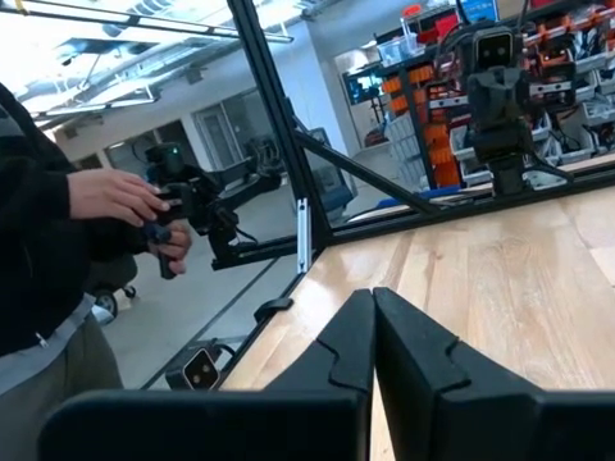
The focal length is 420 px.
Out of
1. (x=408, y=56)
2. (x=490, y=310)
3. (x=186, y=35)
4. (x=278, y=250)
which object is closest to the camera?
(x=490, y=310)

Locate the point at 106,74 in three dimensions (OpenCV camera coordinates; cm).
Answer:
(-233.8, -182.1, 497.0)

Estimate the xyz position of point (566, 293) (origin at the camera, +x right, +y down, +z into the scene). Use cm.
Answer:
(26.7, 6.5, 41.0)

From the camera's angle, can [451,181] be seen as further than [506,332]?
Yes

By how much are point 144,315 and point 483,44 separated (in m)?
3.54

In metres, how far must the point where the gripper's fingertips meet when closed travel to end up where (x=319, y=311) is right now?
0.47

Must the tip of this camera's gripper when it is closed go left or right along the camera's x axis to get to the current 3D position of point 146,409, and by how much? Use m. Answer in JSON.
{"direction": "left", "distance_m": 0.030}

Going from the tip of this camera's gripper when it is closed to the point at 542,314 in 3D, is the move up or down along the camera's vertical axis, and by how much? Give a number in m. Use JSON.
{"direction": "down", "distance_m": 0.063}

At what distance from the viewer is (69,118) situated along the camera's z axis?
16.951ft

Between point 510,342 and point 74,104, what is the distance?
224.49 inches

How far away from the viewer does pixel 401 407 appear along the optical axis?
3.02 inches

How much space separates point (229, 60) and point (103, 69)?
4.779 ft

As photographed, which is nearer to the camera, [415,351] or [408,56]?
[415,351]

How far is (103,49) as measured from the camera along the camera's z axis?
4757 mm

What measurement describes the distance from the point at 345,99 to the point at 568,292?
500.4cm

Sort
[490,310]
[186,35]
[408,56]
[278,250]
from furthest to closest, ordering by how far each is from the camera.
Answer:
1. [186,35]
2. [408,56]
3. [278,250]
4. [490,310]

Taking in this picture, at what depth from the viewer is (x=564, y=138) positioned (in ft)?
6.77

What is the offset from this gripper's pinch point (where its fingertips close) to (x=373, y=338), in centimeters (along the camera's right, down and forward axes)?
(-0.4, 0.1, -3.3)

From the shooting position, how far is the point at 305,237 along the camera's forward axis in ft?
2.57

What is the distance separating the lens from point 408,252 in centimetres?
66.0

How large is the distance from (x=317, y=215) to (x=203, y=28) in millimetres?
4554

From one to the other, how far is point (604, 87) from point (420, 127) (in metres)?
1.04

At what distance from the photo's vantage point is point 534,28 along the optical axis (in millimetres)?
1966

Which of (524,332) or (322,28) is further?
(322,28)

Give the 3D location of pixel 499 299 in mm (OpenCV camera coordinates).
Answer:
(212, 76, 446)

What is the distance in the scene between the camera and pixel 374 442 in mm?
320

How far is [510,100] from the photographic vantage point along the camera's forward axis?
47.4cm
